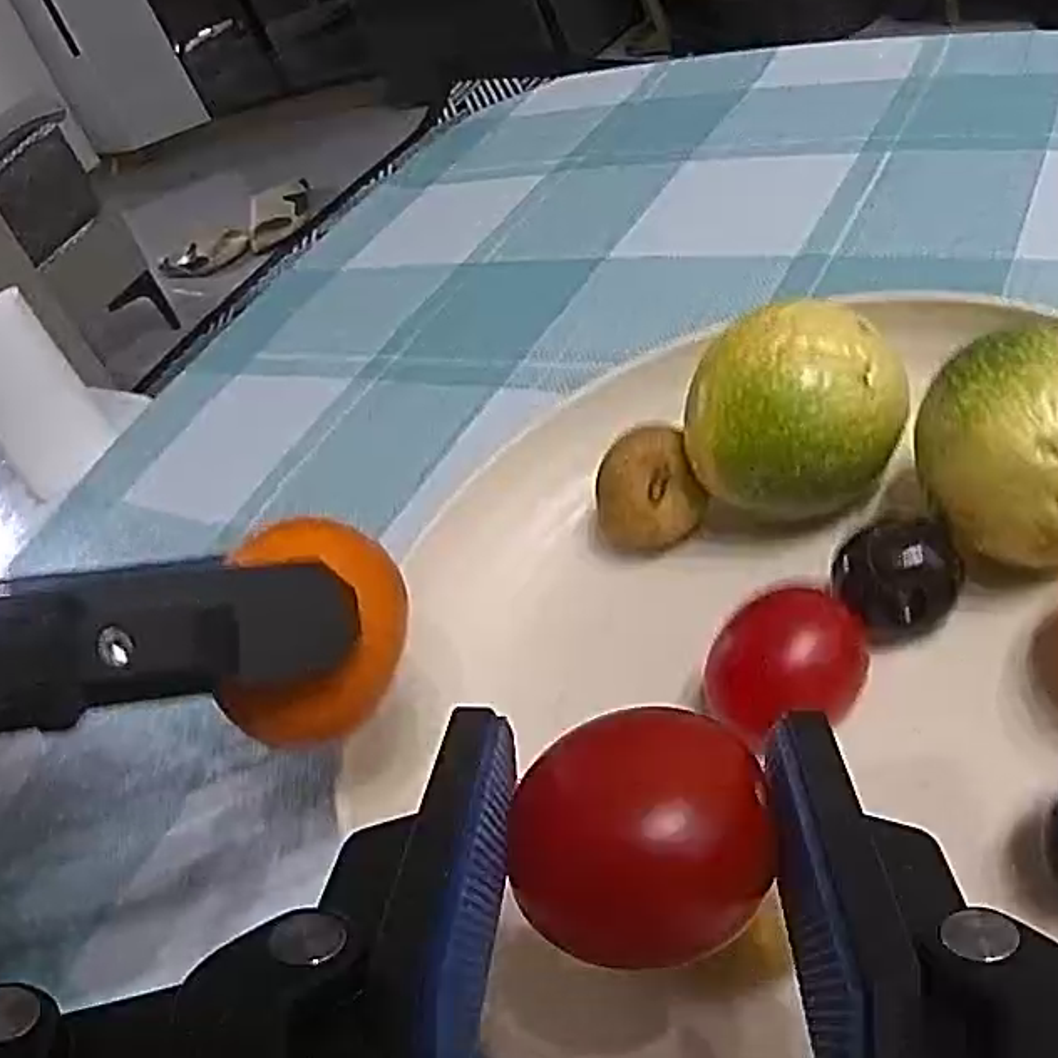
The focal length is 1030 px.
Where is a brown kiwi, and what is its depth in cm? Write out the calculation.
Position in the image: (653, 486)
Endpoints: (618, 437), (668, 549)
Size in the image = √((668 - 618)² + (549 - 437)²) = 123 px
Actual size ≈ 2.8 cm
Depth = focal length · actual size / size in the image = 1030 · 2.8 / 123 = 23.4 cm
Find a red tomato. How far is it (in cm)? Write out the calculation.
Position in the image: (785, 660)
Endpoints: (703, 679), (867, 638)
Size in the image = √((867 - 703)² + (679 - 638)²) = 169 px
Actual size ≈ 3.1 cm
Depth = focal length · actual size / size in the image = 1030 · 3.1 / 169 = 18.9 cm
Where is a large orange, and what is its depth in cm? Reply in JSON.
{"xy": [377, 625], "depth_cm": 17.1}
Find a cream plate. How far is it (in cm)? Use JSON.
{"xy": [521, 508], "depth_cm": 25.7}
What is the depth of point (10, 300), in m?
0.547
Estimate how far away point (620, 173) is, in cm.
42.7
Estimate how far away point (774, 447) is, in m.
0.214
